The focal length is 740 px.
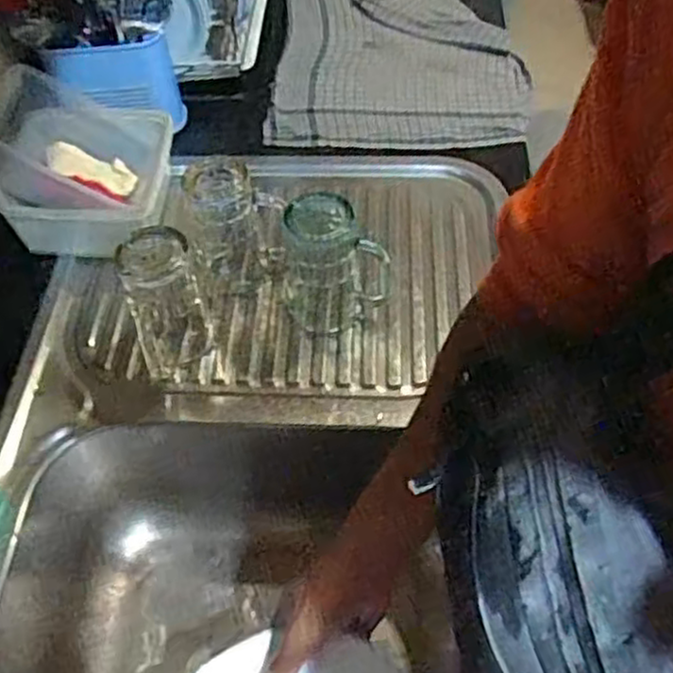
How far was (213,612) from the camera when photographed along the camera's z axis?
0.750m

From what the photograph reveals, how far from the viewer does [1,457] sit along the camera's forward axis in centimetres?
66.7

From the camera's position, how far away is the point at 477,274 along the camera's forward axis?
0.748m

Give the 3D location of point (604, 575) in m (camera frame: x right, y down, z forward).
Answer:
(0.106, 0.095, 0.297)

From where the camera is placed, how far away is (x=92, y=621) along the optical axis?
2.428 ft

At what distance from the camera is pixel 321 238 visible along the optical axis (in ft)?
2.091

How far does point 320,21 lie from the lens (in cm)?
102.0

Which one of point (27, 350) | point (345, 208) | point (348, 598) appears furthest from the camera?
point (27, 350)

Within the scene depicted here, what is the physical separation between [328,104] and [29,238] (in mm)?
400

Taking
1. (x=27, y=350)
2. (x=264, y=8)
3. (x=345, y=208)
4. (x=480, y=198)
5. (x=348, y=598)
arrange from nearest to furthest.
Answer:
(x=348, y=598), (x=345, y=208), (x=27, y=350), (x=480, y=198), (x=264, y=8)

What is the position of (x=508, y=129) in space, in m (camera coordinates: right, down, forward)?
(0.207, -0.249, 0.890)

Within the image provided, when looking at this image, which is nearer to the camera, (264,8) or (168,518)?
(168,518)

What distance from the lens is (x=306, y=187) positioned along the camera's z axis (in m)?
0.834

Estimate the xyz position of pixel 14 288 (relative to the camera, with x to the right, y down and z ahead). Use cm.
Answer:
(-34.3, -5.1, 77.2)

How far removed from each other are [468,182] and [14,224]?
0.493 metres

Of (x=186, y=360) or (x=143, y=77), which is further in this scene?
(x=143, y=77)

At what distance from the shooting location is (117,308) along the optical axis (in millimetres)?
752

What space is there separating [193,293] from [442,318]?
0.245m

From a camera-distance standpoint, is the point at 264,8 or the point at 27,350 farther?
the point at 264,8

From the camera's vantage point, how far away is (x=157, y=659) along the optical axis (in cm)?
72.6

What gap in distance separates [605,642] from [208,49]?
83.1cm

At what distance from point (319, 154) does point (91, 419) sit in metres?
0.411

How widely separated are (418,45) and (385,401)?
1.829ft
